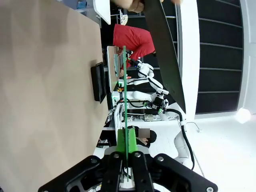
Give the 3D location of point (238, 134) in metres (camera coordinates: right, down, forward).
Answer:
(3.735, 1.194, 3.747)

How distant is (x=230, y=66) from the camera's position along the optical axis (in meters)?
4.45

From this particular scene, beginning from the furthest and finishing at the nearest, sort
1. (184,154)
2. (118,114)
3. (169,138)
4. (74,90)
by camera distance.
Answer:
1. (169,138)
2. (118,114)
3. (184,154)
4. (74,90)

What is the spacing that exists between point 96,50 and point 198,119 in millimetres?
5209

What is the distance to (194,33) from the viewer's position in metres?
3.93

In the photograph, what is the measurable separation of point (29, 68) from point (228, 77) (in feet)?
19.70

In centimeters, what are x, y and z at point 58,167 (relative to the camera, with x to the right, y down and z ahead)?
(-17.4, 17.4, 30.8)

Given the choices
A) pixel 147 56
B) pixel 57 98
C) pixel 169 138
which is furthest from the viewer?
pixel 147 56

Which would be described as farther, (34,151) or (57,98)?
(57,98)

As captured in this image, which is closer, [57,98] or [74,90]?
[57,98]

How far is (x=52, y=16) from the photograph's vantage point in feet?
0.95

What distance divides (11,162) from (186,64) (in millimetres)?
4765

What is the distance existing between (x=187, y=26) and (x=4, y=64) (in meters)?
4.78

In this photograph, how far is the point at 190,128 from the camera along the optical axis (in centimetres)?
450.2

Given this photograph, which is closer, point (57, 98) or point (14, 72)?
point (14, 72)

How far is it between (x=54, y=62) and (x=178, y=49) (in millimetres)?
4689

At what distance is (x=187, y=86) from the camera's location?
4540mm

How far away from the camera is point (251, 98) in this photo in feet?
13.23

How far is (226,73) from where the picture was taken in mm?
4556

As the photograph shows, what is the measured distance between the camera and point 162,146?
3.85 metres

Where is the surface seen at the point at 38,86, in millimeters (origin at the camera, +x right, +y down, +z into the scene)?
(-184, -25, 258)

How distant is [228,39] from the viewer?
4.10 metres

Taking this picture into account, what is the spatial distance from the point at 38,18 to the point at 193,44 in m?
4.70
